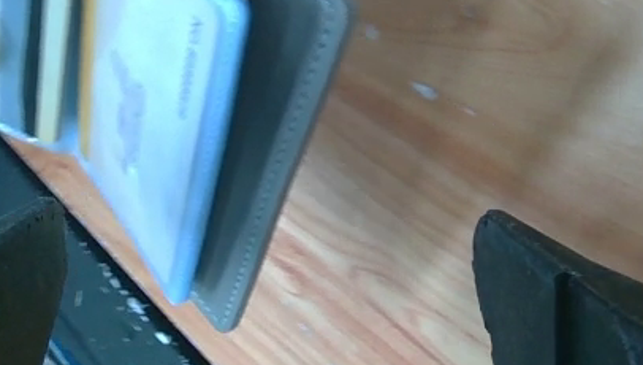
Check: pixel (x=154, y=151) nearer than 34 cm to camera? yes
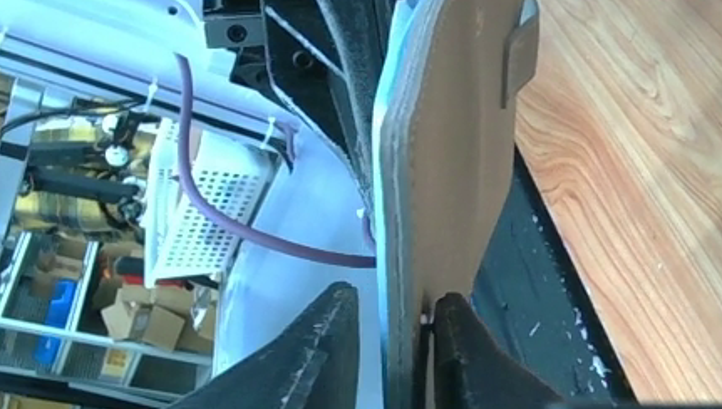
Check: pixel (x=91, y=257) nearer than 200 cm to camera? no
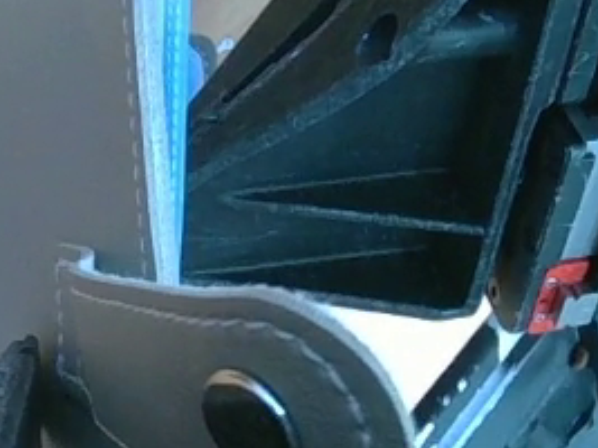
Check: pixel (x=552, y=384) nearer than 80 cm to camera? yes
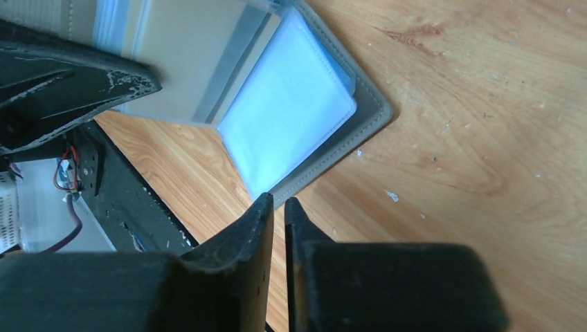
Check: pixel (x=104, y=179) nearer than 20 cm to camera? no
